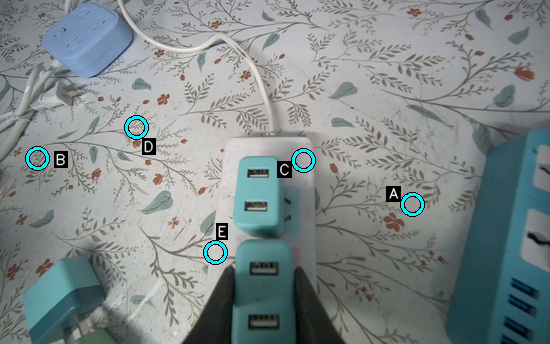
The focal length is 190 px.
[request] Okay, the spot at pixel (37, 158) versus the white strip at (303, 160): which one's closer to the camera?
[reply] The white strip at (303, 160).
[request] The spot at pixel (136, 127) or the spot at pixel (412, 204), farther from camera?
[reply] The spot at pixel (136, 127).
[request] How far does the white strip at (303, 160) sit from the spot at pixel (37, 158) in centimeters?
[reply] 32.3 cm.
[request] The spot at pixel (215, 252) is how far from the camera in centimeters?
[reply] 14.4 cm.
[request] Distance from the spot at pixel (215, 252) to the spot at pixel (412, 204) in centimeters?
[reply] 16.7 cm.
